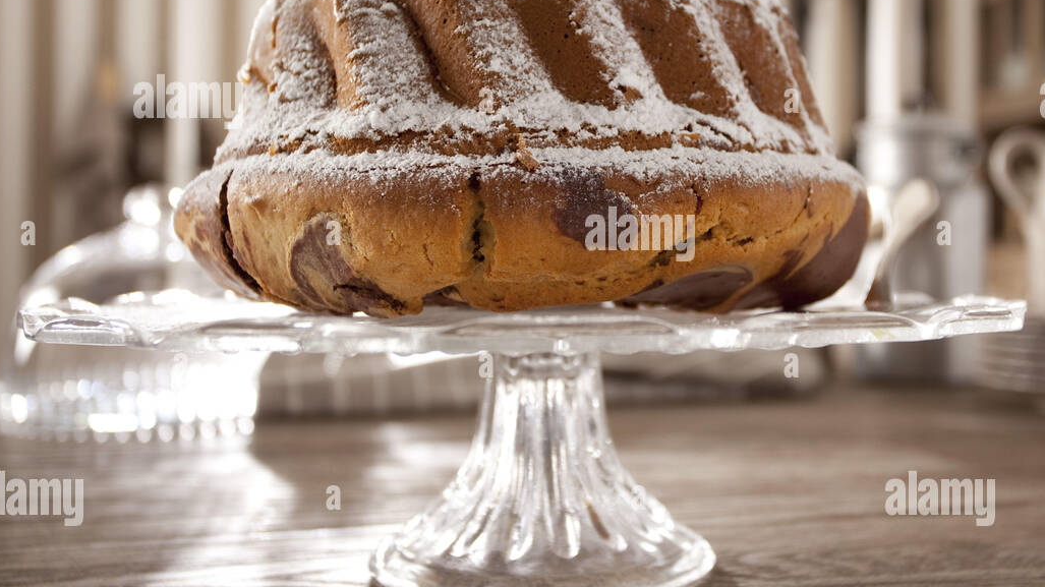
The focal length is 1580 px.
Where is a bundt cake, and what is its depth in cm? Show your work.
Location: (525, 132)
Opposite edges: (234, 126), (826, 132)
Size in the image = √((826 − 234)² + (132 − 126)²) = 592 px
Real size ≈ 19.9 cm
Distance = focal length × real size / size in the image = 1580 × 19.9 / 592 = 53.1 cm
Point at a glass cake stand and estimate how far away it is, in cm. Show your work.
Location: (528, 424)
Opposite edges: (19, 320), (1011, 329)
Size in the image = √((1011 − 19)² + (329 − 320)²) = 992 px
Real size ≈ 34.5 cm
Distance = focal length × real size / size in the image = 1580 × 34.5 / 992 = 54.9 cm
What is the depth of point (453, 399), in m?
0.960
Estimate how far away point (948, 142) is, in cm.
111.1
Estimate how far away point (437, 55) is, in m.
0.532
